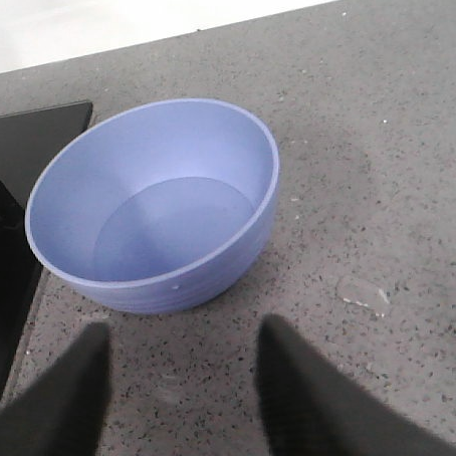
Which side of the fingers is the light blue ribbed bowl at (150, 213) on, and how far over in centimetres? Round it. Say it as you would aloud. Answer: two centimetres left
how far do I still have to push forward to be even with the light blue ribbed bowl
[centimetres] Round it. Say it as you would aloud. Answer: twenty-three centimetres
